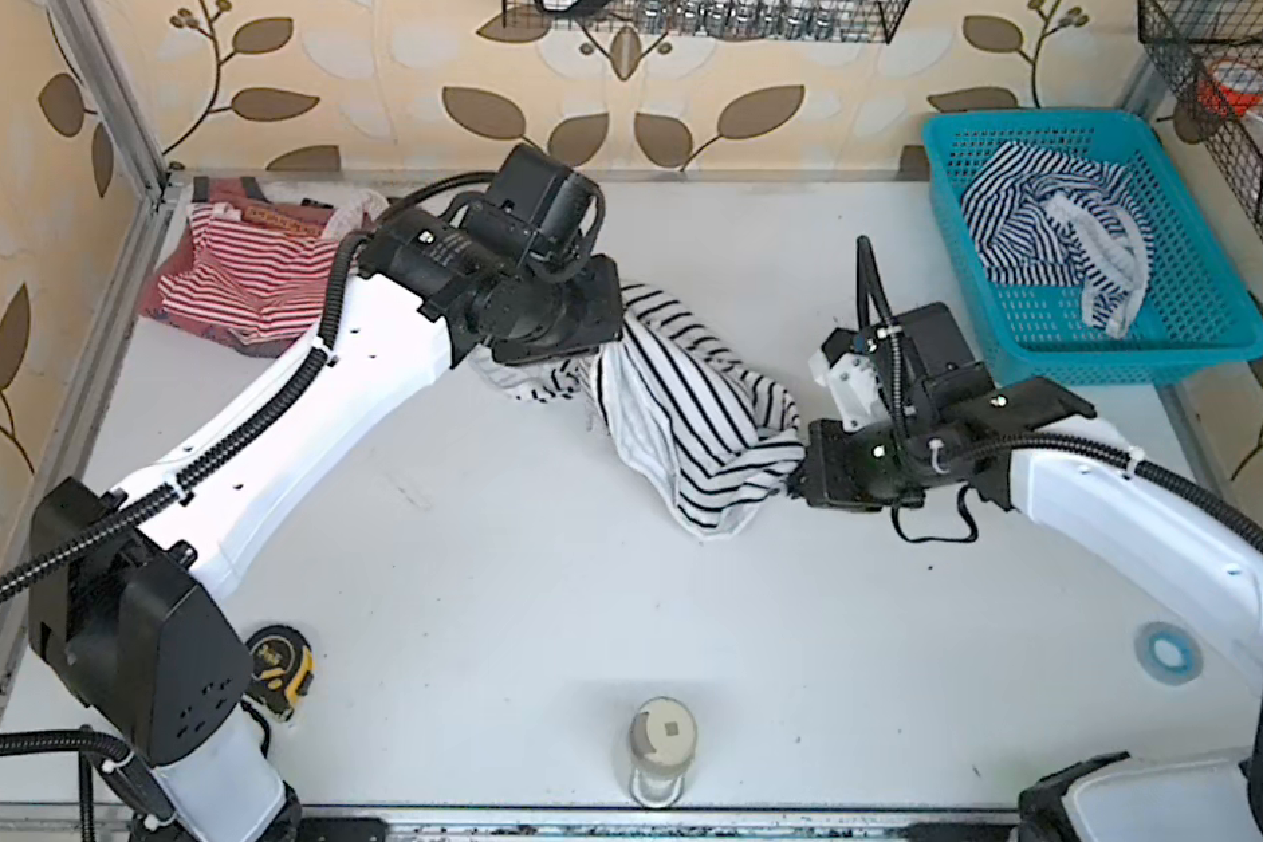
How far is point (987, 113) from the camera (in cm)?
116.8
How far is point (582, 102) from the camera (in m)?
1.181
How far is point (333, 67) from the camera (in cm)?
113.7
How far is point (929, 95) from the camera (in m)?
1.164
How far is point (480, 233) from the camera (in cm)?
61.3
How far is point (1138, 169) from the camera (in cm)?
112.7
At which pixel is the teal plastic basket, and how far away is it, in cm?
(1090, 254), 109.4 cm
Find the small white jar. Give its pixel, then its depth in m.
(664, 732), 0.722 m
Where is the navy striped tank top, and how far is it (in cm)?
(1035, 217), 113.8 cm
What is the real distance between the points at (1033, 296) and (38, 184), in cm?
107.9
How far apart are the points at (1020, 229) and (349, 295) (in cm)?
88.3
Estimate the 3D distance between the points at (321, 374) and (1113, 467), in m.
0.444
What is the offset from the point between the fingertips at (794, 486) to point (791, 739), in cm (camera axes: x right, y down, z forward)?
-1.3, 20.1, -4.5
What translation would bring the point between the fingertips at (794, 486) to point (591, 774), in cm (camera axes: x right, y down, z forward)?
-18.0, 22.3, -6.0
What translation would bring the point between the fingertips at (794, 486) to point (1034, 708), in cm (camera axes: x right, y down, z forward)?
23.0, 21.3, 3.9
